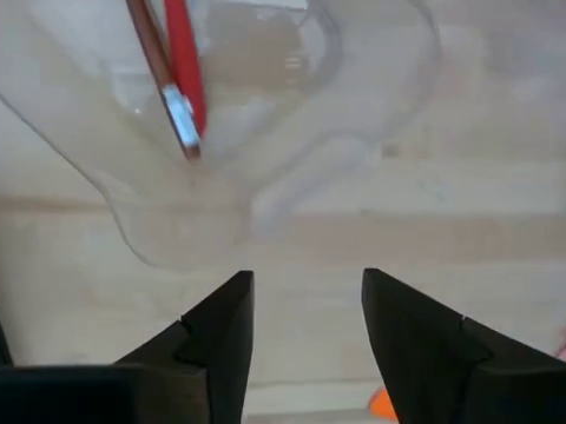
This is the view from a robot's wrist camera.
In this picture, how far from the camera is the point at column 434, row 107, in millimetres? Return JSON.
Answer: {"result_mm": 278}
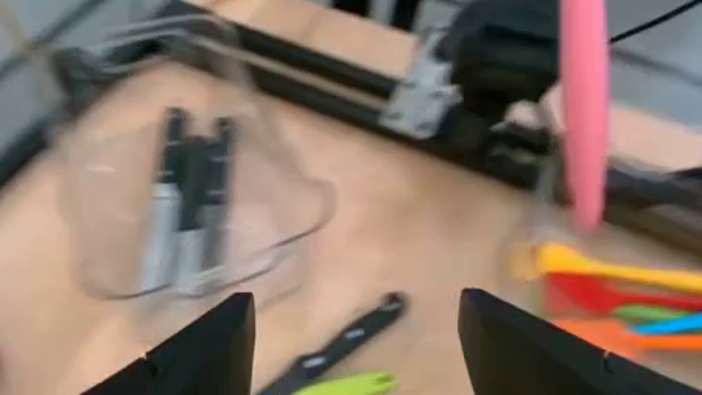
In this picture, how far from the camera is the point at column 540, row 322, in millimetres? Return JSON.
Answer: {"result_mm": 89}
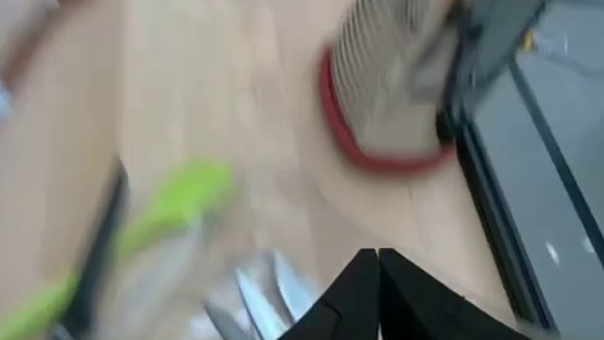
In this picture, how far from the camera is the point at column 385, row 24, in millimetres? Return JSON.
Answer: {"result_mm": 297}
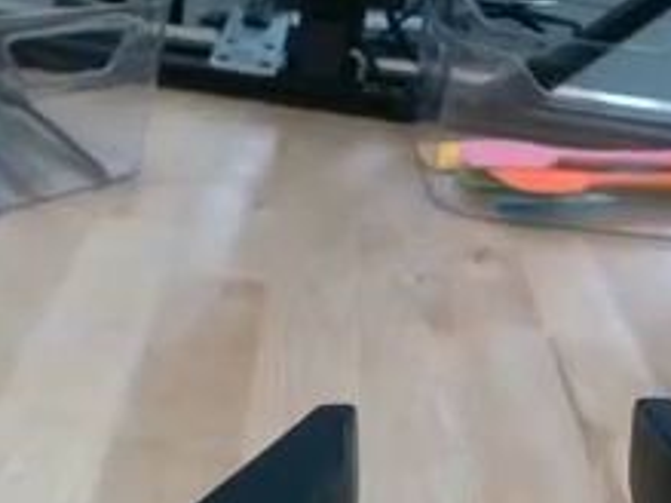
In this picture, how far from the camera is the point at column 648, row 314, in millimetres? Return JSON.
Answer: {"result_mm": 523}
